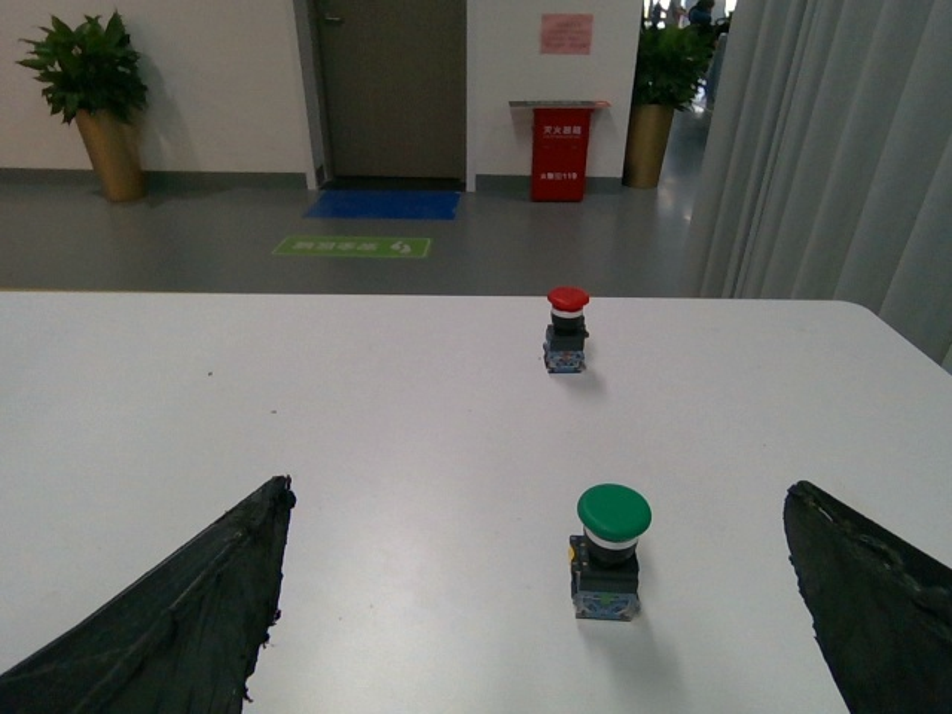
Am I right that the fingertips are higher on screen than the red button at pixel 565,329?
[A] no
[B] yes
A
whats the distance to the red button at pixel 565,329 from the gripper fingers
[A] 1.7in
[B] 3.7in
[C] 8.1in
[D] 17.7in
D
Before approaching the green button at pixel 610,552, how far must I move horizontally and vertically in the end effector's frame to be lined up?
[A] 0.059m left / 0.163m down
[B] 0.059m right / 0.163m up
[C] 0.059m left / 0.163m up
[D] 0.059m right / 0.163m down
D
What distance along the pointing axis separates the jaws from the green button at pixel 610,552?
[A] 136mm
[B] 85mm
A
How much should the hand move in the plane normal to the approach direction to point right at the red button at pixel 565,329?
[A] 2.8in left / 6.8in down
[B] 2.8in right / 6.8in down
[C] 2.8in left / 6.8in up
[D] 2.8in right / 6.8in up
B
